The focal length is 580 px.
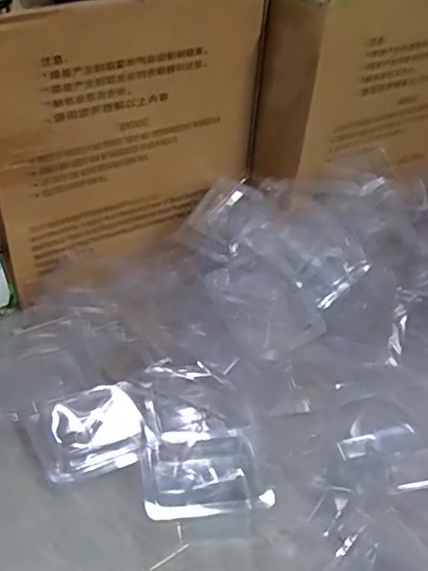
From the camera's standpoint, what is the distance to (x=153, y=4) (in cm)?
50.6

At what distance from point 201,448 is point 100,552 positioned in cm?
11.1

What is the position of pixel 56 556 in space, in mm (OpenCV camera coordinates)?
(-109, 188, 385)

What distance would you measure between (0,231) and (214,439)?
27.5cm

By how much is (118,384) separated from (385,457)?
0.222 m

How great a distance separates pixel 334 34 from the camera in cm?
55.0

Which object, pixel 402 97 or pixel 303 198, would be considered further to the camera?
pixel 402 97

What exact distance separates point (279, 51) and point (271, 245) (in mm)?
188

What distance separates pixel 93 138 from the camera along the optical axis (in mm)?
537

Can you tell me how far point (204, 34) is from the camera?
548mm

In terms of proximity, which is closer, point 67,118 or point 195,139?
point 67,118

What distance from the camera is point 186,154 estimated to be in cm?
61.1

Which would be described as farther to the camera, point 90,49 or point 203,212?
point 203,212

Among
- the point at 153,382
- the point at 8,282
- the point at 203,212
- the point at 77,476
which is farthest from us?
the point at 203,212

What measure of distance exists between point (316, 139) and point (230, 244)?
0.141 meters

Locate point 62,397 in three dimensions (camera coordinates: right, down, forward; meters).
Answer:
(-0.130, 0.096, 0.487)

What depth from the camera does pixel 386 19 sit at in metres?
0.579

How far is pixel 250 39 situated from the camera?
22.52 inches

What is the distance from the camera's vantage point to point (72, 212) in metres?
0.567

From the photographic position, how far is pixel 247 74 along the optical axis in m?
0.596

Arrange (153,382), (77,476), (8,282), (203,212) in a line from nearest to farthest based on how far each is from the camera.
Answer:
(77,476)
(153,382)
(8,282)
(203,212)

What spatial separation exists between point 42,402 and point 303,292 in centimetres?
25.9

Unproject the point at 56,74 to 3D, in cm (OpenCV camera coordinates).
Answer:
(-13.0, -17.3, 48.8)
